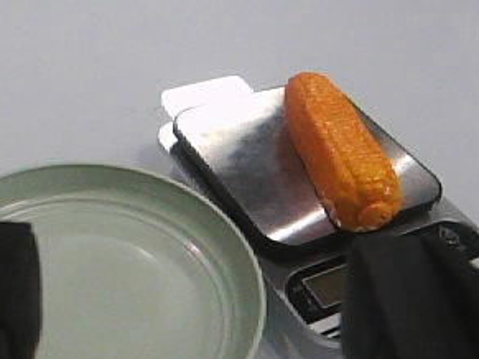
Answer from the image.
Query: Do you know how wide the corn is (m)? Just the number.
Result: 0.044
Query: Which is nearest the camera out of the scale and the plate at pixel (153, 295)?
Result: plate
Query: Let me know the depth of the corn. Measure in m. Just the number.
Result: 0.452
